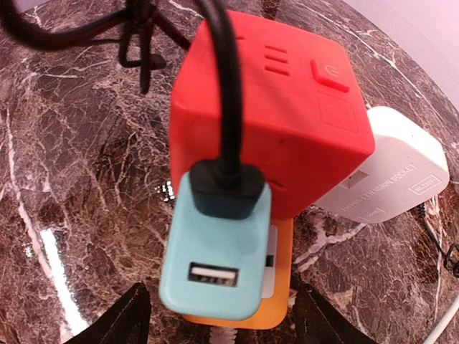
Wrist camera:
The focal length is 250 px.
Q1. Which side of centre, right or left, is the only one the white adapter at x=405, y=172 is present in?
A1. right

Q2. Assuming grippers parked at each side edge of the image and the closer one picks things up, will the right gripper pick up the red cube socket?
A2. yes

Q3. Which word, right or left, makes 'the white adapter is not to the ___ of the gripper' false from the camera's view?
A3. right

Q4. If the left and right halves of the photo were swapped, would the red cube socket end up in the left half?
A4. yes

